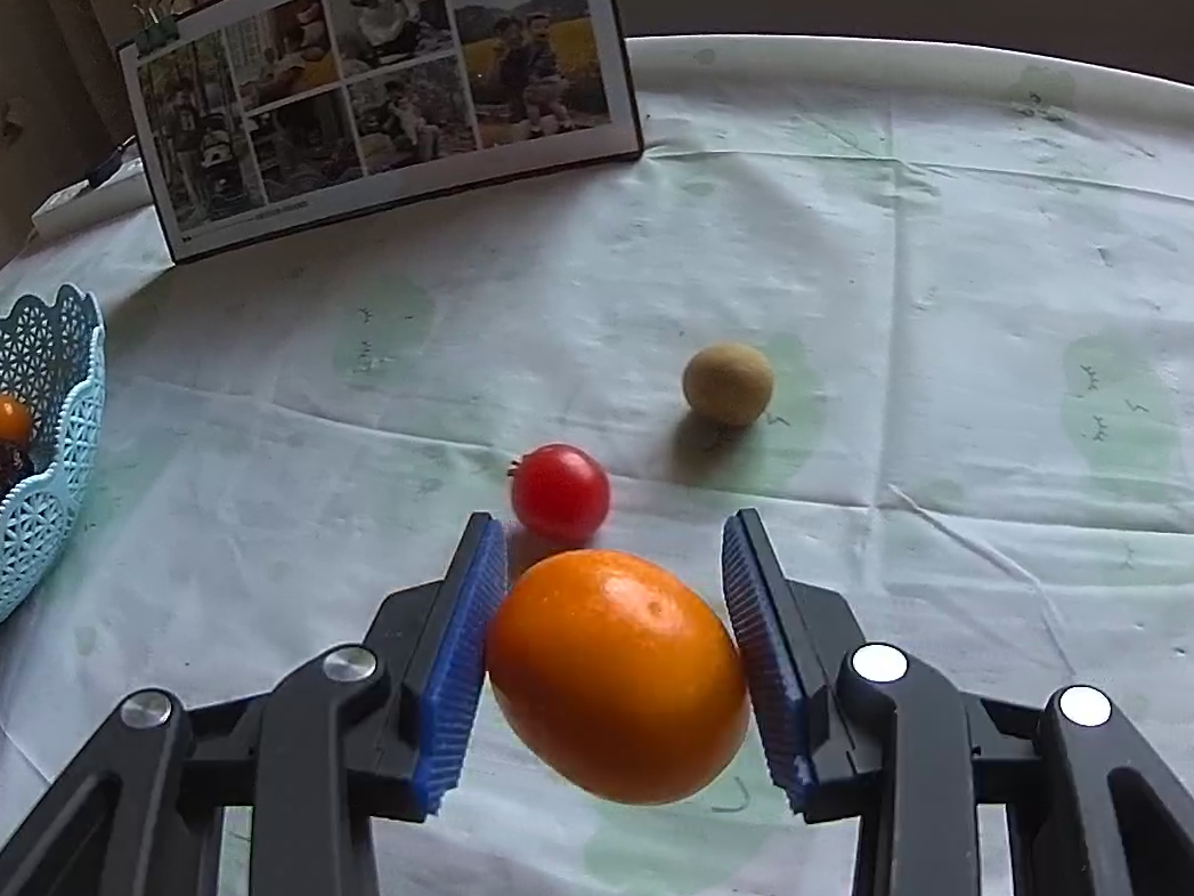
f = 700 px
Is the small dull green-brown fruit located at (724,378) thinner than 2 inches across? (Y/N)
Y
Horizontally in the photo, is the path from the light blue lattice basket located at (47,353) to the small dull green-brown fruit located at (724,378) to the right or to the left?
right
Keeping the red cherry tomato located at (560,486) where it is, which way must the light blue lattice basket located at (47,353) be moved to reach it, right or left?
right
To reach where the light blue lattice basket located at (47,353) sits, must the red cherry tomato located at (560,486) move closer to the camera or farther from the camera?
farther
